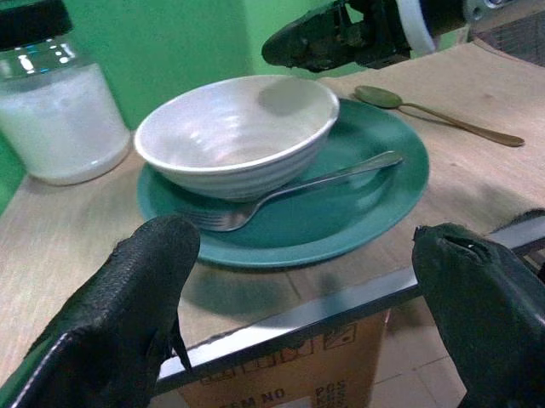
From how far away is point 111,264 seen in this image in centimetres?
7.0

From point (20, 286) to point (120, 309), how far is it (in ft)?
0.853

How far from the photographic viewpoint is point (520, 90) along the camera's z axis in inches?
15.40

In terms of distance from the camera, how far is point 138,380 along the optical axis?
0.220ft

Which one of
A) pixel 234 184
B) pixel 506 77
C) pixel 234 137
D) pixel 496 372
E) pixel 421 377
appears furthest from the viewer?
pixel 421 377

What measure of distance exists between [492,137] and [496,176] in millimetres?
63

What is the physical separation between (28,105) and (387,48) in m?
0.316

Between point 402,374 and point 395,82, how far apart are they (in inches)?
28.84

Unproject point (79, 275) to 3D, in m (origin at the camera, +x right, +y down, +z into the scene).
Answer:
(-0.147, 0.054, 0.259)

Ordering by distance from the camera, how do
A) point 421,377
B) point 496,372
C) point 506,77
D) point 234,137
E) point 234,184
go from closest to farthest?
point 496,372, point 234,184, point 234,137, point 506,77, point 421,377

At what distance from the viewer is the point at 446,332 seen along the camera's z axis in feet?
0.271

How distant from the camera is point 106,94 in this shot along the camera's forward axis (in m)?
0.376

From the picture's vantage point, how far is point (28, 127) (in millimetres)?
332

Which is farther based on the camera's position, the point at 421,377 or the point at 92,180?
the point at 421,377

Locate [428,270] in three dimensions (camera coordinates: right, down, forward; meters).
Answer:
(0.041, 0.018, 0.092)

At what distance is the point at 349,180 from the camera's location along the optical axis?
281 mm

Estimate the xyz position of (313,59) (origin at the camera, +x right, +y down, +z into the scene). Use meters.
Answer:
(0.027, -0.102, 0.245)

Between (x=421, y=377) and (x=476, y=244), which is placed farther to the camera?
(x=421, y=377)

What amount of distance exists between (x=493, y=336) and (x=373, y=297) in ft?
0.498

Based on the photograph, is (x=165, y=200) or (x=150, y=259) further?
(x=165, y=200)

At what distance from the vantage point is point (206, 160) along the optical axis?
312 mm

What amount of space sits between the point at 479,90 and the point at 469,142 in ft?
0.410

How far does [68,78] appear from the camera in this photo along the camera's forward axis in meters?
0.328
